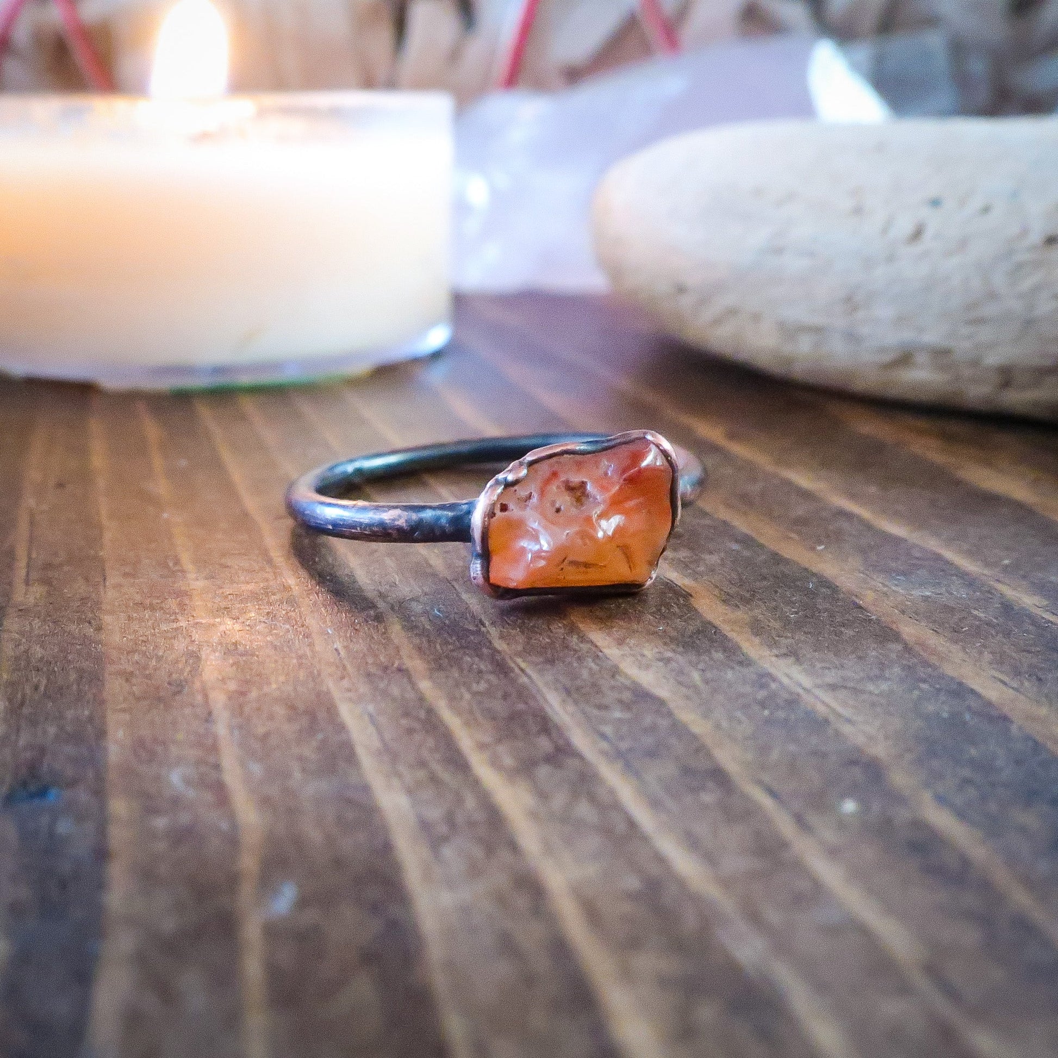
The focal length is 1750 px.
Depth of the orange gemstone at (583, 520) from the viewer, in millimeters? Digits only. 85
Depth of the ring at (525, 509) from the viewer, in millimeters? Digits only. 84
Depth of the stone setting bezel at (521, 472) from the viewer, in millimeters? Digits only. 84
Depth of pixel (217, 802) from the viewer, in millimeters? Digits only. 72
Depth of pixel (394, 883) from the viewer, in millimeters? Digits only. 67
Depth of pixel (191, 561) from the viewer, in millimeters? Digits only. 96
